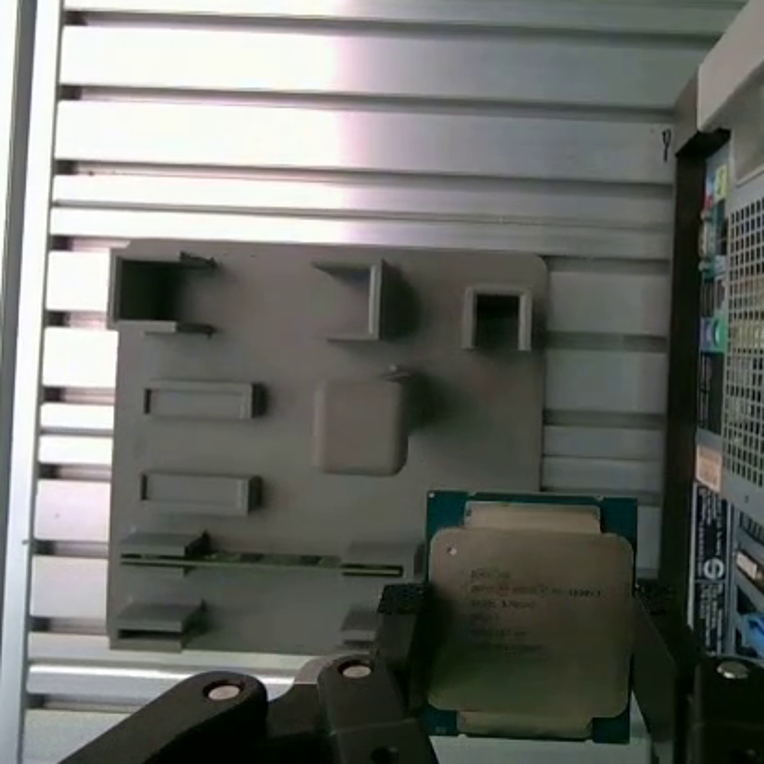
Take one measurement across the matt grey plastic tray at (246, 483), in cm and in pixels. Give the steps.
Physical size ≈ 21.6 cm
Edge pixels: (116, 442), (539, 458)
Size in the image = √((539 − 116)² + (458 − 442)²) = 423 px
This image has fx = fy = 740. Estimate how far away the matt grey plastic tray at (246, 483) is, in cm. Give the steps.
Distance = focal length × physical size / size in the image = 740 × 21.6 / 423 = 37.8 cm
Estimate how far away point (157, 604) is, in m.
0.37
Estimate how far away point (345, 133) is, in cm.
38.6
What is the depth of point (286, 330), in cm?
37.7
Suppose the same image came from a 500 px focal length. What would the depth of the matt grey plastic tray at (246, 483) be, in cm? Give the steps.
Distance = focal length × physical size / size in the image = 500 × 21.6 / 423 = 25.5 cm
